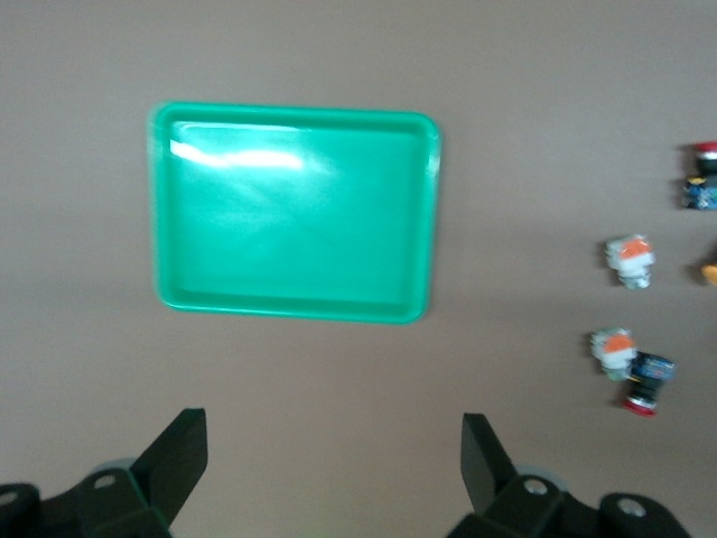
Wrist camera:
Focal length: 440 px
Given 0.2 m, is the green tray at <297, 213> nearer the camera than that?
No
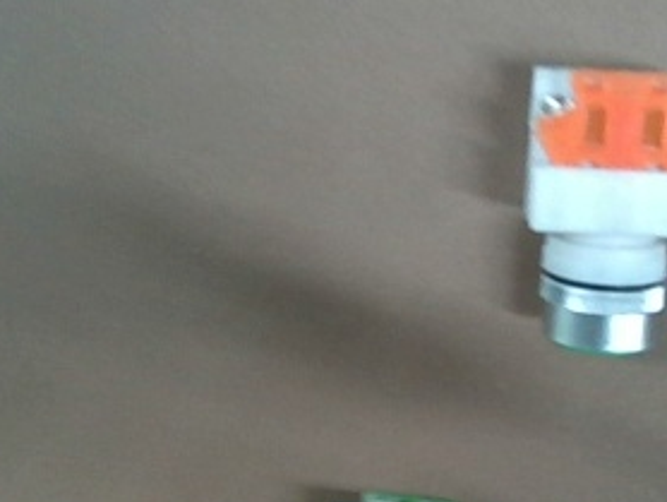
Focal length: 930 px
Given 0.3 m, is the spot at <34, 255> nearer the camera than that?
Yes
